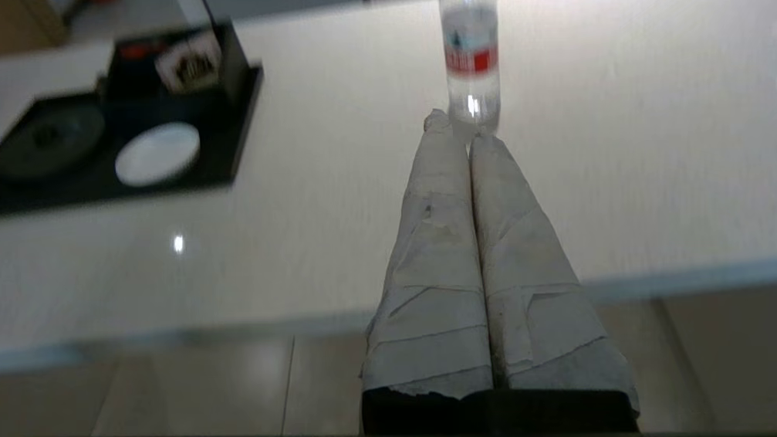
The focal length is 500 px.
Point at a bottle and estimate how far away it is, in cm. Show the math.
Location: (471, 40)
Edges: (442, 31), (496, 27)
Apparent span = sqrt((496 - 442)**2 + (31 - 27)**2) = 54 px
True span ~ 5.9 cm
Depth = focal length * true span / apparent span = 500 * 5.9 / 54 = 54.6 cm
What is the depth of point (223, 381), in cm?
134.8
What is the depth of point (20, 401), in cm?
110.5
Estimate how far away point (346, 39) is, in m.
0.78
